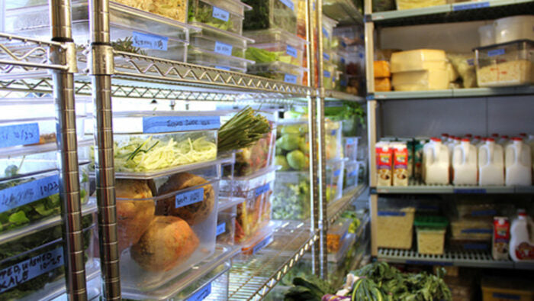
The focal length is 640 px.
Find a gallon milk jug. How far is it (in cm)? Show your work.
Position in the image: (490, 163)
Edge pixels: (490, 138), (491, 184)
Size in the image = sqrt((491 - 490)^2 + (184 - 138)^2) = 46 px
Real size ≈ 24.8 cm
Depth = focal length * real size / size in the image = 640 * 24.8 / 46 = 345.0 cm
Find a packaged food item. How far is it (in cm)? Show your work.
Position in the image: (500, 238)
Edge pixels: (499, 260), (501, 216)
Size in the image = sqrt((501 - 499)^2 + (260 - 216)^2) = 44 px
Real size ≈ 23.8 cm
Depth = focal length * real size / size in the image = 640 * 23.8 / 44 = 346.2 cm
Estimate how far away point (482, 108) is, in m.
4.02
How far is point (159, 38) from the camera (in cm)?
192.9
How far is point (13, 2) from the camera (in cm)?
177.9
